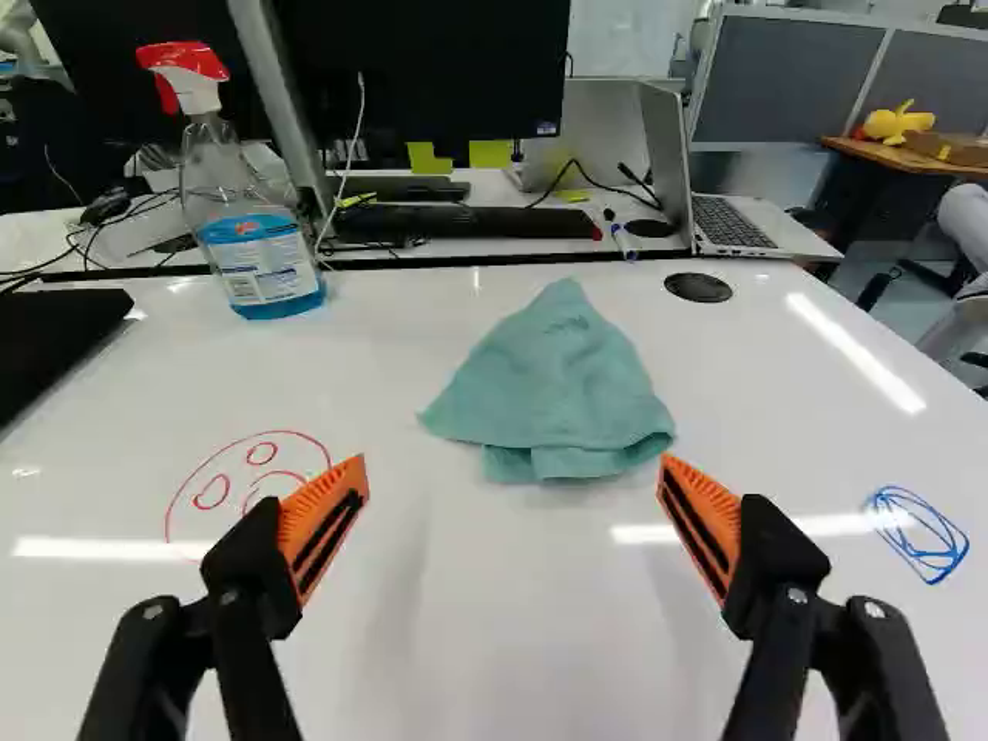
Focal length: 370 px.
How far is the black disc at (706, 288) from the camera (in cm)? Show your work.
Physical size ≈ 9.1 cm
Opposite edges: (664, 283), (731, 291)
Size in the image = √((731 - 664)² + (291 - 283)²) = 67 px
Depth = focal length × physical size / size in the image = 370 × 9.1 / 67 = 50.3 cm
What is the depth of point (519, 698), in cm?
18.3
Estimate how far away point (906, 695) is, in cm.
7.8
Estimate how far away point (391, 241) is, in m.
0.612
